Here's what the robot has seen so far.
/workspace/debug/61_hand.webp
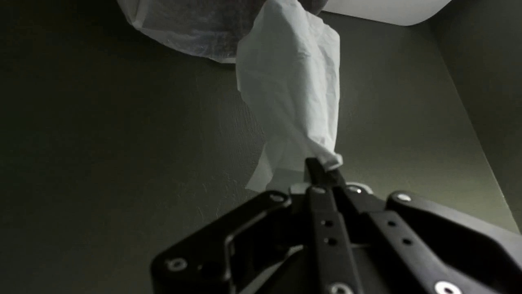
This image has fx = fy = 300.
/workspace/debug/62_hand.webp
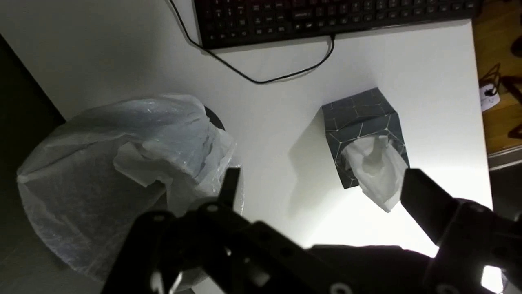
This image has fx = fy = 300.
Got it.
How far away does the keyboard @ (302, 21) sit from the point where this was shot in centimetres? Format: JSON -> {"result_cm": 49.9}
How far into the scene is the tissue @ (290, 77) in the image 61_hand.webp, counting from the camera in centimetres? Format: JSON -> {"result_cm": 18.9}
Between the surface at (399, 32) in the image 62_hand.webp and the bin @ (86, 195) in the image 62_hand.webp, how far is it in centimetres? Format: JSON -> {"result_cm": 58.9}
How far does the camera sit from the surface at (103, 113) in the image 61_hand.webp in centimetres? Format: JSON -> {"result_cm": 50.6}
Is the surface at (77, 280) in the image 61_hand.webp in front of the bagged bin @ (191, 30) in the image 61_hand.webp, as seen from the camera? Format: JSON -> {"result": true}
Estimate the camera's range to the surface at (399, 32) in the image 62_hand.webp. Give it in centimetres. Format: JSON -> {"result_cm": 50.6}
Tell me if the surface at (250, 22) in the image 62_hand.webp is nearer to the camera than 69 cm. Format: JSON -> {"result": true}
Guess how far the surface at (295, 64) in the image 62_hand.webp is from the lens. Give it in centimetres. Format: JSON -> {"result_cm": 54.9}
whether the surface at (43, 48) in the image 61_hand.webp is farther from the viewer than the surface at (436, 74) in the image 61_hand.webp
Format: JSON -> {"result": false}
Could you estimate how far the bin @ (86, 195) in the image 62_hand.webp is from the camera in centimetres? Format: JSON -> {"result_cm": 49.0}
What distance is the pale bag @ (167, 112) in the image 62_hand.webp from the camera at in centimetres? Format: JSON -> {"result_cm": 39.2}
